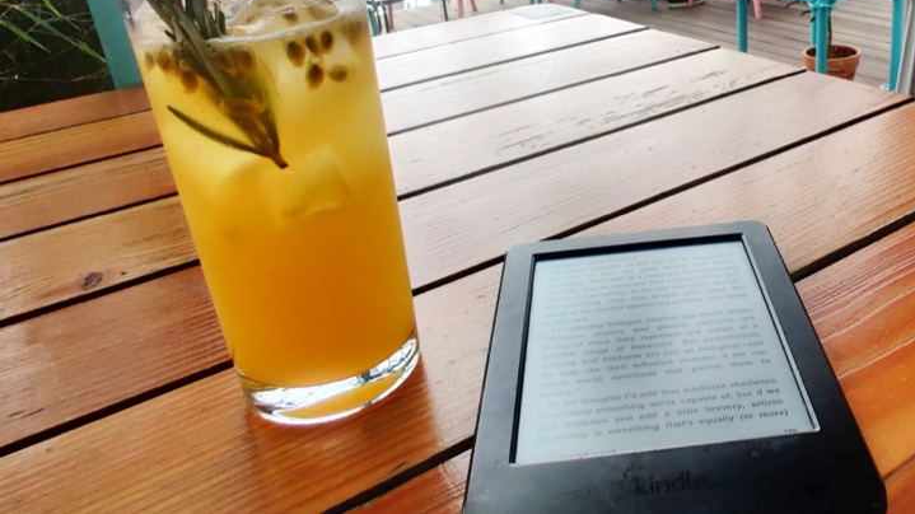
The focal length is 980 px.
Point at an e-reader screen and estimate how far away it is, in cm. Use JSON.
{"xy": [654, 354], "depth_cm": 33.1}
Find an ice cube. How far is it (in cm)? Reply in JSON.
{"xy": [281, 10], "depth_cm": 30.7}
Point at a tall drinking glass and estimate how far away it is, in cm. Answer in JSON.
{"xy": [283, 171], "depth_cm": 31.8}
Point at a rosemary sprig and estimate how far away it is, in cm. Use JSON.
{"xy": [197, 33], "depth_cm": 29.3}
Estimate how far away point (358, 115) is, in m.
0.334
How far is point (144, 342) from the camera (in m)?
0.388
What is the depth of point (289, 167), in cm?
31.9
